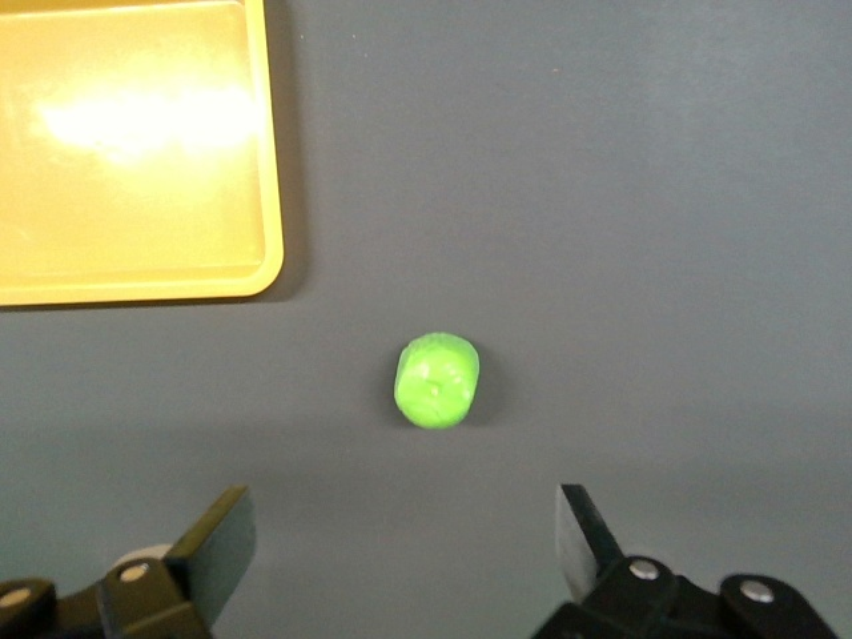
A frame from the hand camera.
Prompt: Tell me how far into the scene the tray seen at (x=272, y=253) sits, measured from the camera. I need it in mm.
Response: The depth is 418 millimeters.

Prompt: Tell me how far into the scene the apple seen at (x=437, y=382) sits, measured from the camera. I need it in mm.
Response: The depth is 383 millimeters.

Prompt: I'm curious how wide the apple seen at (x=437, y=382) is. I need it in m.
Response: 0.063 meters, roughly.

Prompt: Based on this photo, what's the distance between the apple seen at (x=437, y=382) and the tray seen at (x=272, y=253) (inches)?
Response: That's roughly 6.7 inches.

